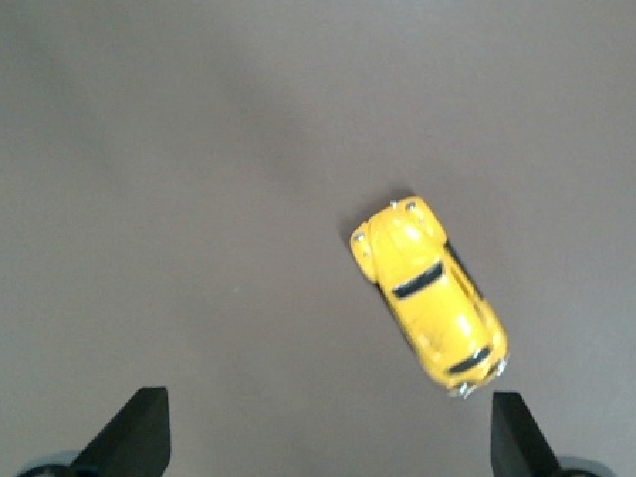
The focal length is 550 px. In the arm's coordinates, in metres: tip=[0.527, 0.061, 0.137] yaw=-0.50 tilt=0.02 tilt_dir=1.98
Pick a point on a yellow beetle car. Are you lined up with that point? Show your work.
Yellow beetle car: at (403, 253)
Spot straight below the gripper: (353, 282)
Gap right in the image ≈ 0.026 m
Gap up in the image ≈ 0.022 m
Image right, in the arm's axes = (cos(yaw), sin(yaw)) = (cos(-0.50), sin(-0.50)) = (0.878, -0.479)
Image up, in the arm's axes = (-sin(yaw), cos(yaw)) = (0.479, 0.878)
Move = gap right * image right + gap up * image up = 0.026 * (0.878, -0.479) + 0.022 * (0.479, 0.878) = (0.033, 0.007) m
Goal = tip + move = (0.527, 0.061) + (0.033, 0.007) = (0.560, 0.068) m
Distance to move = sqrt(0.033^2 + 0.007^2) = 0.034 m
Lined up (within 0.02 m)? 0.034 >= 0.02, so no
